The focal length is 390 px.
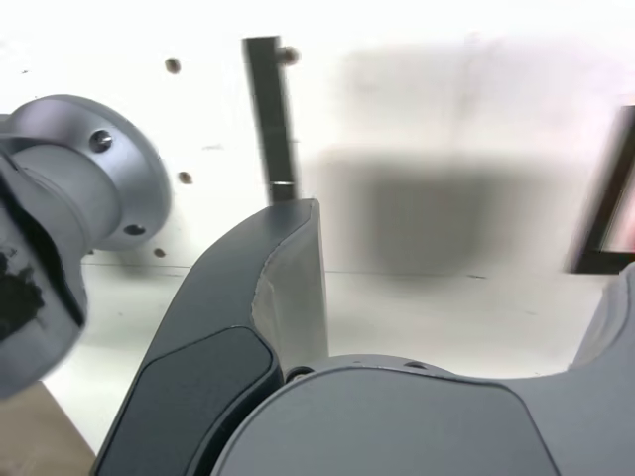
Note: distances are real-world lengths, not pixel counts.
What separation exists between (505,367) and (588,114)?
0.199 m

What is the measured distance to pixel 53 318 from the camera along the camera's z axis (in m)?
0.188

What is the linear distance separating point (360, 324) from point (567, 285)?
14.3cm

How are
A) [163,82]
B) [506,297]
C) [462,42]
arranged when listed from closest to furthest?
1. [462,42]
2. [163,82]
3. [506,297]

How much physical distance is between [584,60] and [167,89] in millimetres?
213

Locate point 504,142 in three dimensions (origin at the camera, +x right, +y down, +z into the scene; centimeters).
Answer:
(10.3, -5.2, 20.8)

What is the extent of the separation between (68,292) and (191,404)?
0.172 meters

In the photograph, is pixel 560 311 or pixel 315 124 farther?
pixel 560 311

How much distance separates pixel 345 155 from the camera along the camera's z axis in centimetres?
22.3

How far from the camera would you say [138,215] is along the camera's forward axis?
0.806ft

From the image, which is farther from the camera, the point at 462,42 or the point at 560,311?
the point at 560,311

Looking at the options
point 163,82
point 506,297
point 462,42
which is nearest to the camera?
point 462,42

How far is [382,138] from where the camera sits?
0.707 ft

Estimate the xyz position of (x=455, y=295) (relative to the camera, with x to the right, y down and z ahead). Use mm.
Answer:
(99, 40, 271)

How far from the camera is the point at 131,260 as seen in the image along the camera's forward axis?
292 millimetres

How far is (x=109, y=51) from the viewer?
0.207 meters

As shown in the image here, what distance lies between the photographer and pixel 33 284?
17.8 cm

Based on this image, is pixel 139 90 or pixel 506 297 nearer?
pixel 139 90

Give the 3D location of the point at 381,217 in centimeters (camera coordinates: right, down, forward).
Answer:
(4.2, -1.3, 24.3)

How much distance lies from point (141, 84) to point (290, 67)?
86mm

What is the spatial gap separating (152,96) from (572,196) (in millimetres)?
247

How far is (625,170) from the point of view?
0.208 m

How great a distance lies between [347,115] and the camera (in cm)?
21.1
